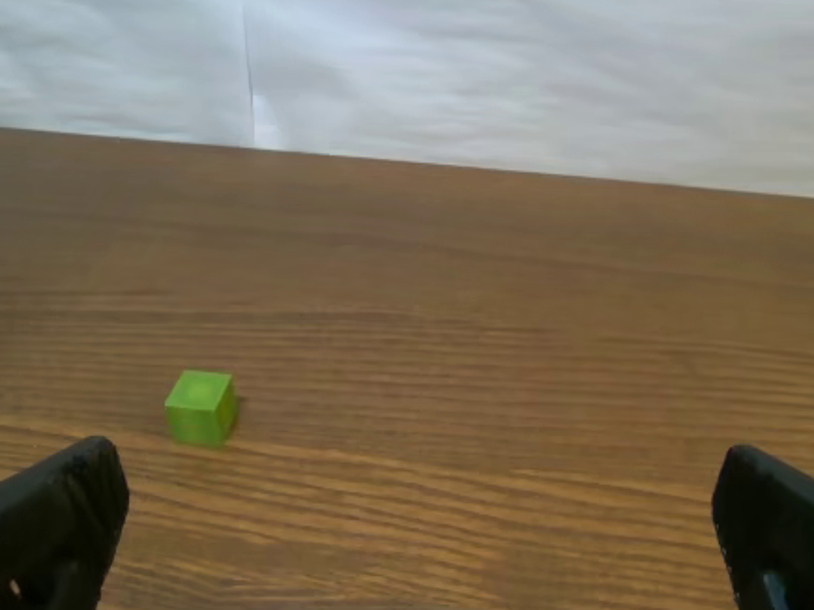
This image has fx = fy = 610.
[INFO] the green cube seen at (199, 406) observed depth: 30.7 centimetres.
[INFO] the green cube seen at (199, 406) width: 3.6 centimetres.
